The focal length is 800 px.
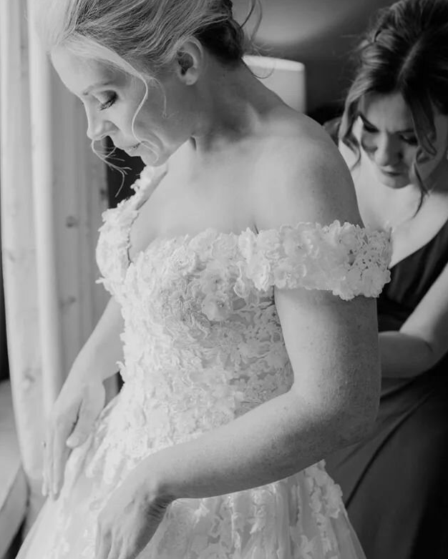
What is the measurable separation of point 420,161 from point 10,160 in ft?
2.83

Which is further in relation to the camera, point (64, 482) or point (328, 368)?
point (64, 482)

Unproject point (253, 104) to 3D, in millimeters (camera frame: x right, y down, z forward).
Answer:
(34, -203, 917)

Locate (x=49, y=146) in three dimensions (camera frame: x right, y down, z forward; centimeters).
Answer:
(-37, -28, 169)

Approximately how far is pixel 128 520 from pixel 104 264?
324 mm

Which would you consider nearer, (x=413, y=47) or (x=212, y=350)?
(x=212, y=350)

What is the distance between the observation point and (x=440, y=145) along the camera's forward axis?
1477 millimetres

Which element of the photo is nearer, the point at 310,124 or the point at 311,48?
the point at 310,124

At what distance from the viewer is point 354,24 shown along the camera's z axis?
3411 mm

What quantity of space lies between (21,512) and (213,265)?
117 cm

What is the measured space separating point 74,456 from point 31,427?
77 cm

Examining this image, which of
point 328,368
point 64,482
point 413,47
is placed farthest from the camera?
point 413,47

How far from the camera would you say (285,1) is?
10.9ft

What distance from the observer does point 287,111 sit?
90 cm

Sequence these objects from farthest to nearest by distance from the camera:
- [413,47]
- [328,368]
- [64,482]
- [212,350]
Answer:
[413,47]
[64,482]
[212,350]
[328,368]

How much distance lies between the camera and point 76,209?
70.1 inches

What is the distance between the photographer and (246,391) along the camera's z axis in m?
0.95

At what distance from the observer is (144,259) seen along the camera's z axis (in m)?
0.91

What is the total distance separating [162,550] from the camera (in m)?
0.93

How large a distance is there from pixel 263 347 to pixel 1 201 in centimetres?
121

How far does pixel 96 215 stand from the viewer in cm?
188

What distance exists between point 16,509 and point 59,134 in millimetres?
805

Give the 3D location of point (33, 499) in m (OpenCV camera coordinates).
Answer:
(-0.43, 0.50, 1.86)
